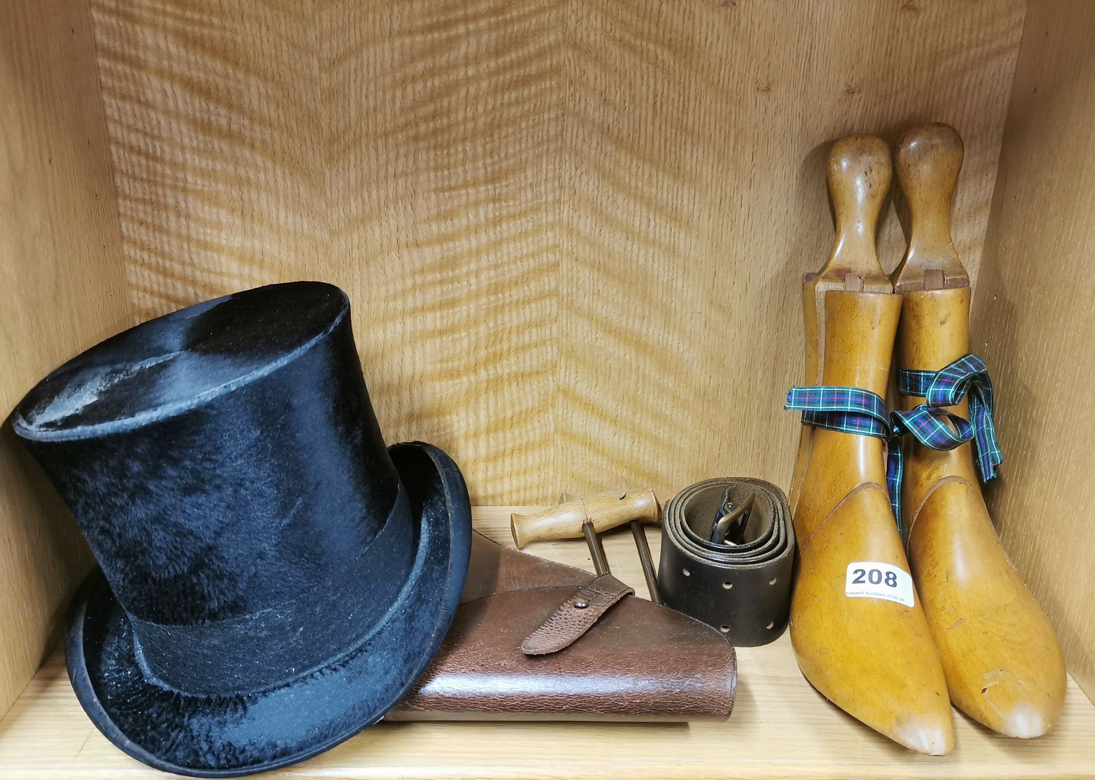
Length of the pair of wooden shoe trees (longest side)? No need to be exact. Spell it out.
Three hundred seventy millimetres
Let me know the depth of the wooden shoe tree at pixel (856, 495). No need to be exact. Spell it out.
Six hundred twenty-five millimetres
how far away is the pair of wooden shoe trees from the camera in this shot
No need to be exact. Spell it out.
Six hundred thirty-four millimetres
